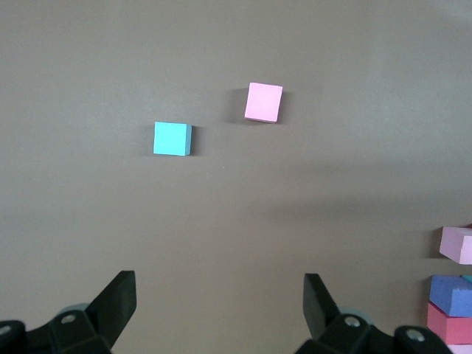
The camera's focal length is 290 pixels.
Question: To slide the light blue block at (172, 136) until it touches the pink block at (264, 96), which way, right or left, must the light blue block at (172, 136) be pushed as seen in the image?
a. left
b. right
Answer: b. right

Question: Exchanging the pink block at (264, 96) with the pink cube at (453, 330), does the pink block at (264, 96) travel toward the image's left or right side?
a. left
b. right
Answer: b. right

Question: Would the light blue block at (172, 136) have a smaller row number than the pink cube at (453, 330) in an image array where row 0 is the top?
a. no
b. yes
Answer: b. yes

Question: To move the pink cube at (453, 330) farther from the frame's centre, would a left or right pan of the camera help?
a. right
b. left
Answer: b. left

Question: Scanning the photo from top to bottom, do you reach the pink block at (264, 96) before the pink cube at (453, 330)?
a. yes
b. no
Answer: a. yes

